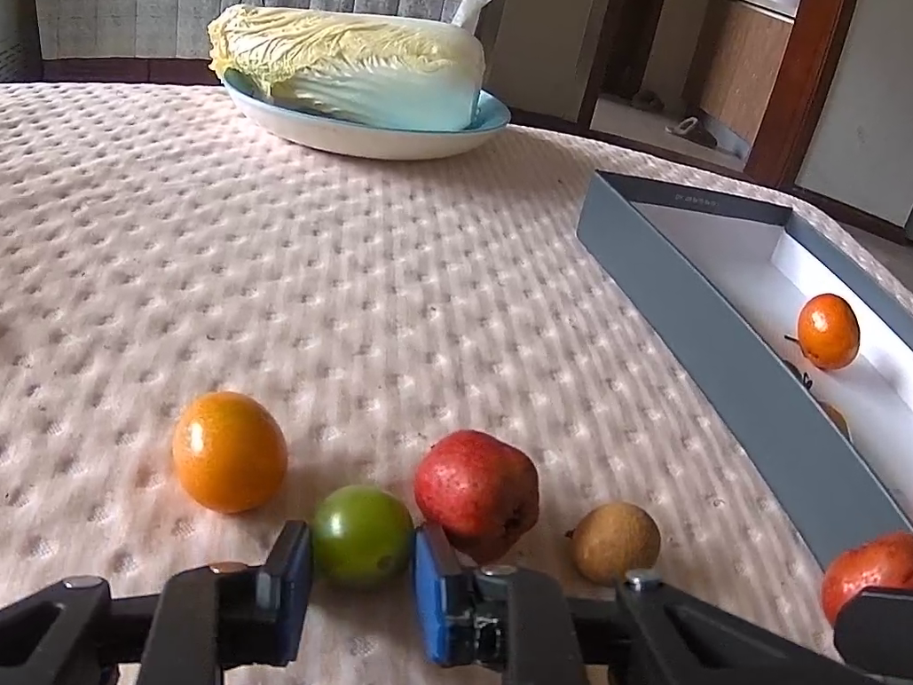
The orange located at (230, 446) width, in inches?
1.2in

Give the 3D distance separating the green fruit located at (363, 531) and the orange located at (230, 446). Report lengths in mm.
44mm

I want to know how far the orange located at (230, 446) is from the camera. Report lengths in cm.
17.0cm

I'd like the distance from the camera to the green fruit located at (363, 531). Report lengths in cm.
15.0cm

